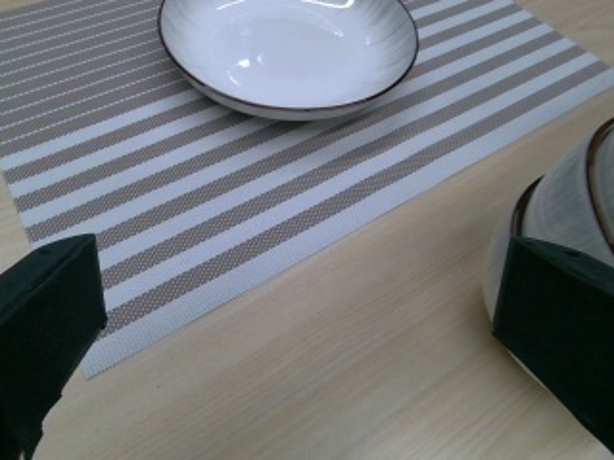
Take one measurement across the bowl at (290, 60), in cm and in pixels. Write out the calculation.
True span ≈ 16.1 cm
Edges: (173, 60), (413, 60)
Span in the image = 413 − 173 = 240 px
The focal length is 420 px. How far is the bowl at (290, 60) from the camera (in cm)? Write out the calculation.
Distance = focal length × true span / span in the image = 420 × 16.1 / 240 = 28.2 cm
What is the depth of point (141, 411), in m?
0.19
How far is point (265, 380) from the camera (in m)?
0.20
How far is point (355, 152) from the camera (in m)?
0.27
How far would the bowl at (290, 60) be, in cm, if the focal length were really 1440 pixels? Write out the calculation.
Distance = focal length × true span / span in the image = 1440 × 16.1 / 240 = 96.6 cm
